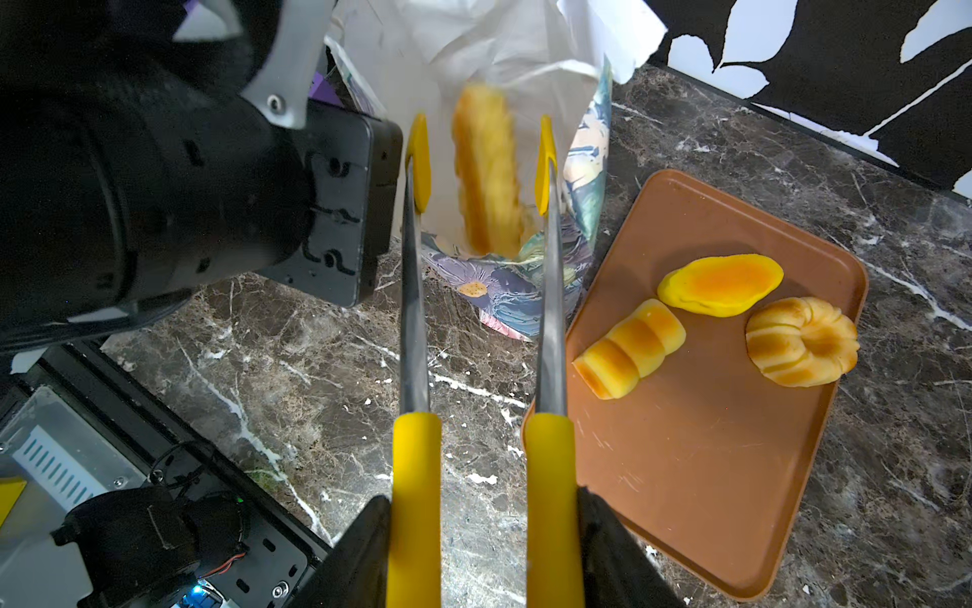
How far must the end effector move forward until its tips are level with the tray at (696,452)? about 19.9 centimeters
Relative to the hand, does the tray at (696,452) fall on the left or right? right
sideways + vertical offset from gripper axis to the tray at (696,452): right: 22.5 centimeters, down: 19.5 centimeters
